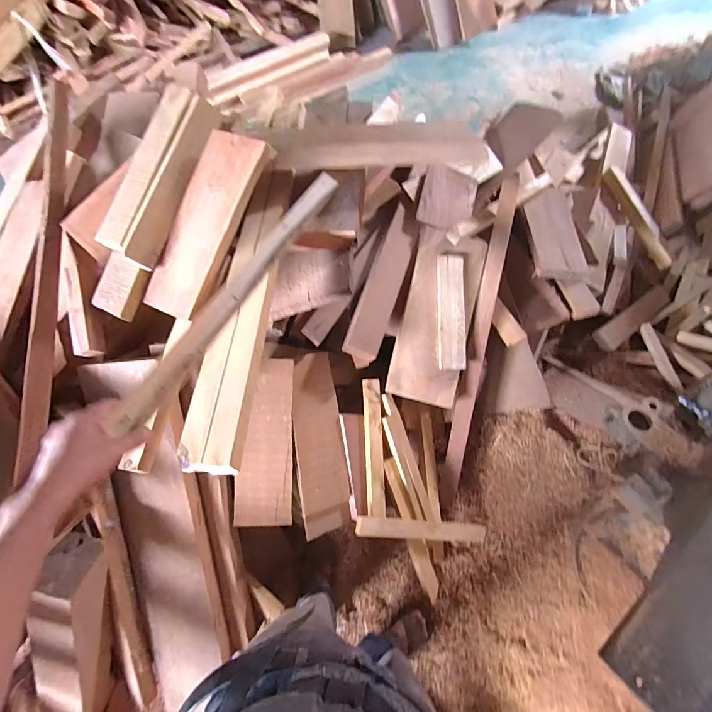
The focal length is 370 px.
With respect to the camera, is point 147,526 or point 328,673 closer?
point 328,673

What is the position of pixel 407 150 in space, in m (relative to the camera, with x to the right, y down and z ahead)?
(0.140, -0.552, 0.999)

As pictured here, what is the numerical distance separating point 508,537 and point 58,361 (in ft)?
4.435

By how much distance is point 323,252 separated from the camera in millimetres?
1002

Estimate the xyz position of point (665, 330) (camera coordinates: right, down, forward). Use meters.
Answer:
(1.263, -0.104, 1.517)

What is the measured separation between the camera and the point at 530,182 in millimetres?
1381

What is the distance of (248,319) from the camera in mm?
740

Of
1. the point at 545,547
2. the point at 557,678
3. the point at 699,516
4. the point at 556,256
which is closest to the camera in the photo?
the point at 699,516

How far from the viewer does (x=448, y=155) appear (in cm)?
103.6

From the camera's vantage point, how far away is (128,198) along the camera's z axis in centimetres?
87.9

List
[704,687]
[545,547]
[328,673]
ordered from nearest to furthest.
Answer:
[328,673] → [704,687] → [545,547]

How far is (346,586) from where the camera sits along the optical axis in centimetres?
119.9

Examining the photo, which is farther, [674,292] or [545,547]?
[674,292]

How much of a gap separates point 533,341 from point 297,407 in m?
0.877

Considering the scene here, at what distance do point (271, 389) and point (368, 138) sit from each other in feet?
2.321

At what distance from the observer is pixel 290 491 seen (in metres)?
1.016

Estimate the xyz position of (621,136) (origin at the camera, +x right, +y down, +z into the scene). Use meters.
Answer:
(1.275, -1.057, 1.785)

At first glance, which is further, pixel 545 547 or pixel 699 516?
pixel 545 547

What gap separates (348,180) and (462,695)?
1492 millimetres

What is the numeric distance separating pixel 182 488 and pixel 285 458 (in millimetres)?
261

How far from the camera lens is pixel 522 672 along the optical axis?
0.990m

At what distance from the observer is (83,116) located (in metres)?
1.339

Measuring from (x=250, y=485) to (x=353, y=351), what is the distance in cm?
46.0
